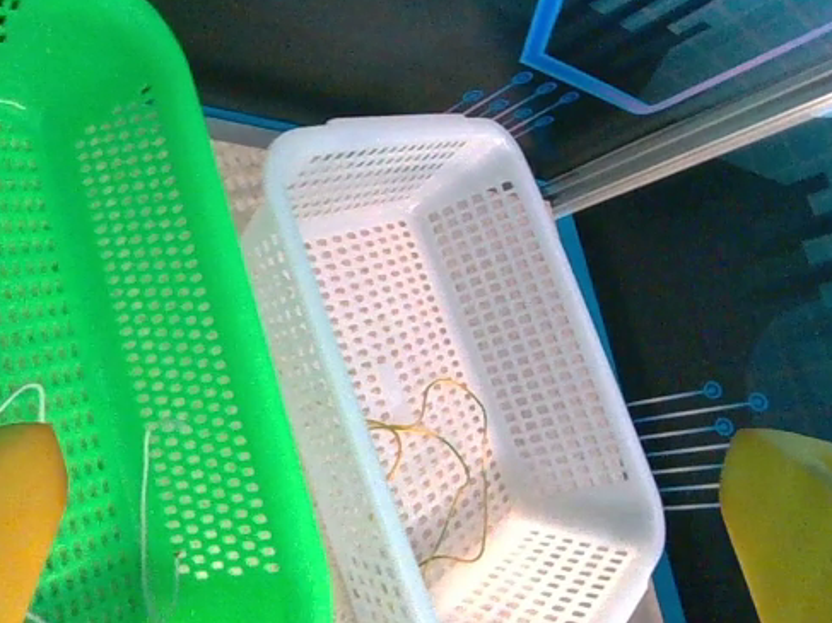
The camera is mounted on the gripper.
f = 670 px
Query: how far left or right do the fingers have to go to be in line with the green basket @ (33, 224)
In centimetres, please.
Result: Left: 19.1cm
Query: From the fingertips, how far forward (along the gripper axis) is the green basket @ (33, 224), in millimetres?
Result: Approximately 241mm
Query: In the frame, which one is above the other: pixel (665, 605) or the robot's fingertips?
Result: The robot's fingertips
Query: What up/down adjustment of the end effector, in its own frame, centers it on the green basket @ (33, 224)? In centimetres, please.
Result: Down: 9.0cm
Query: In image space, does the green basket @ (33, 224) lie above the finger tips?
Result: Yes
